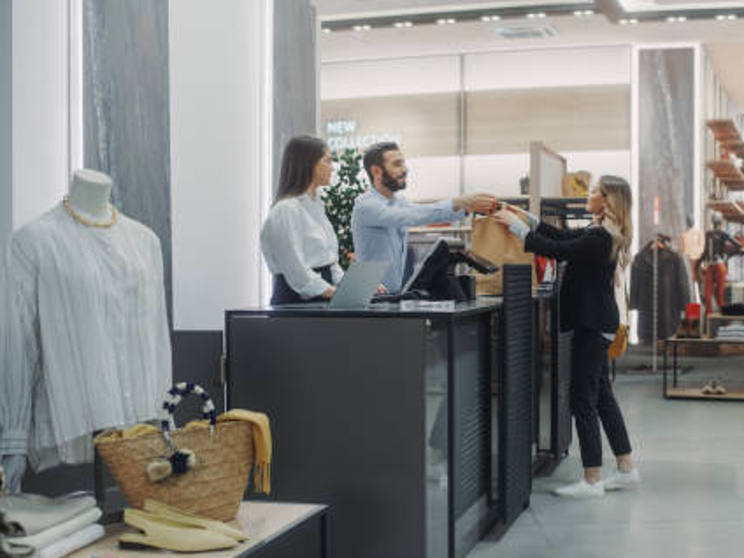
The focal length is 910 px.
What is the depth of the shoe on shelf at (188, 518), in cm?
213.3
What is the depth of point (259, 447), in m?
2.344
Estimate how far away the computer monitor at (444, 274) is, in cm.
365.2
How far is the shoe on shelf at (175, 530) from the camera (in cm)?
206.6
